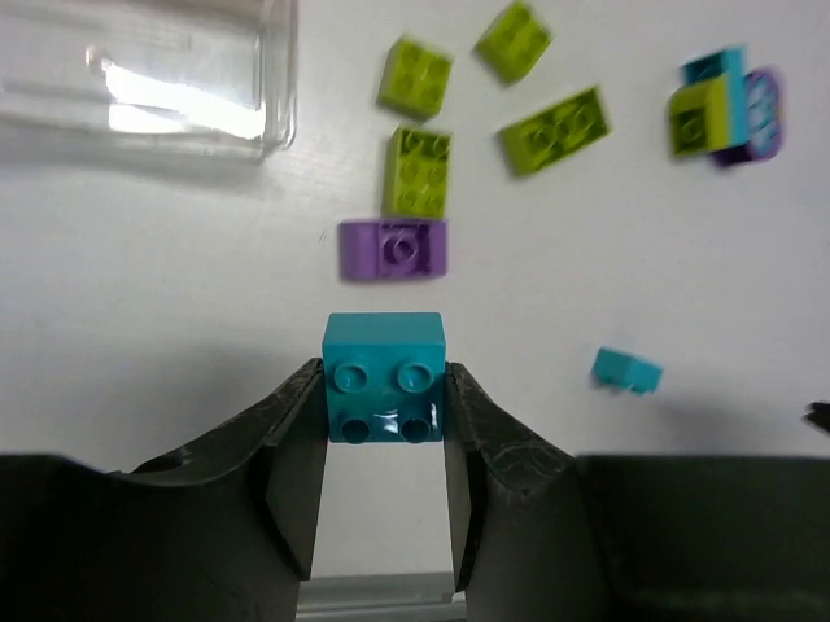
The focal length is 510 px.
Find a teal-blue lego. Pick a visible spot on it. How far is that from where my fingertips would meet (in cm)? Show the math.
Where the fingertips would meet: pixel (386, 373), depth ≈ 14.9 cm
Teal-blue lego: pixel (384, 359), depth ≈ 13.1 cm
Forward = object depth − fingertip depth = 13.1 − 14.9 = -1.8 cm
Right of the fingertips ≈ 0.0 cm
Down from the fingertips ≈ -0.6 cm
Total distance = √(forward² + right² + down²) = √((-1.8)² + 0.0² + (-0.6)²) = 1.9 cm
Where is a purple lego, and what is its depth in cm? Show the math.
Location: (381, 249)
Edge pixels: (341, 249), (446, 249)
Span in pixels = 446 − 341 = 105 px
Actual span ≈ 6.0 cm
Depth = focal length × actual span ÷ span in pixels = 510 × 6.0 ÷ 105 = 29.1 cm
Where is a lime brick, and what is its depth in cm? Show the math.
Location: (419, 154)
Edge pixels: (413, 217), (420, 130)
Span in pixels = √((420 − 413)² + (217 − 130)²) = 87 px
Actual span ≈ 4.6 cm
Depth = focal length × actual span ÷ span in pixels = 510 × 4.6 ÷ 87 = 27.0 cm
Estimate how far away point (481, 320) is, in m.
0.33
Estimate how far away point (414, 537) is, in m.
0.33
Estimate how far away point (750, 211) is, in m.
0.41
